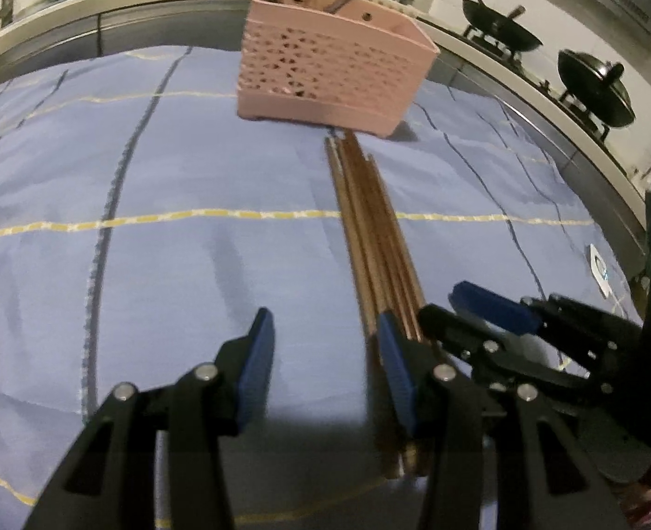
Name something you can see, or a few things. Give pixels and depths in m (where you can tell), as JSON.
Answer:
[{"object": "blue cloth", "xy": [180, 150], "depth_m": 0.171}, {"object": "pale counter", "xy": [86, 2]}]

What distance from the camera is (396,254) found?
178 mm

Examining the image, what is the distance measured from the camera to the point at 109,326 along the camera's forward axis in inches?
4.07

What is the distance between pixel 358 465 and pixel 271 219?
140 millimetres

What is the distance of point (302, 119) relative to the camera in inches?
8.89

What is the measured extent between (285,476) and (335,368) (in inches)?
2.27

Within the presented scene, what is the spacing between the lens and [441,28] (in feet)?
1.880

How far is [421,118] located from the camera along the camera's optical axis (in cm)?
32.3

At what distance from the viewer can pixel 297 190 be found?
0.605 feet

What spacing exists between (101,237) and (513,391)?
0.194 metres

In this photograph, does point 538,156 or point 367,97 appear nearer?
point 367,97

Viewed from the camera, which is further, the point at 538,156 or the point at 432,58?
the point at 538,156

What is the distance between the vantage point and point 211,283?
0.133 m

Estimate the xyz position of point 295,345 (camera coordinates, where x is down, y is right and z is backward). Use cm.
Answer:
(3.8, -1.4, -13.2)

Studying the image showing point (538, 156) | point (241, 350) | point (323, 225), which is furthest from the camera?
point (538, 156)

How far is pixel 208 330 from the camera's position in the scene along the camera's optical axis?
12.1 cm

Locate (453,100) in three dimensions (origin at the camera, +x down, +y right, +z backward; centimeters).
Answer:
(-30.5, 24.1, -43.7)

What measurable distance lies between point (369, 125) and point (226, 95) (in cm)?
13.9
